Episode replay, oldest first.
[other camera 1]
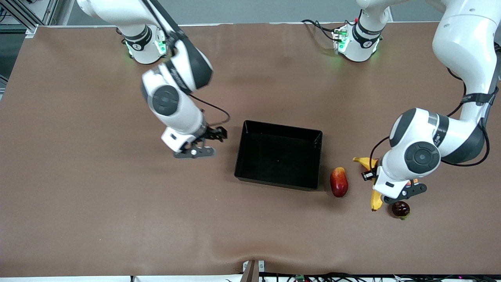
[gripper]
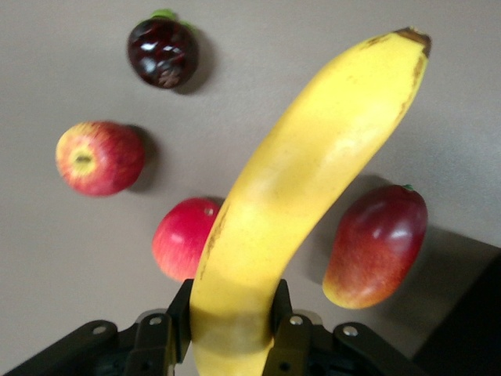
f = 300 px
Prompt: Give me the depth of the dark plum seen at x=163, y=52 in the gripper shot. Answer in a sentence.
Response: The picture puts the dark plum seen at x=163, y=52 in the gripper shot at a depth of 24.9 centimetres.

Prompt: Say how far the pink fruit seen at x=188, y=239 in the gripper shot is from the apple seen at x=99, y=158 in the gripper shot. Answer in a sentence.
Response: The estimated distance from the apple seen at x=99, y=158 in the gripper shot to the pink fruit seen at x=188, y=239 in the gripper shot is 11.0 centimetres.

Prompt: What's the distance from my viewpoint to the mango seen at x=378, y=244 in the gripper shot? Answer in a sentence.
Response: The estimated depth of the mango seen at x=378, y=244 in the gripper shot from the camera is 23.6 centimetres.

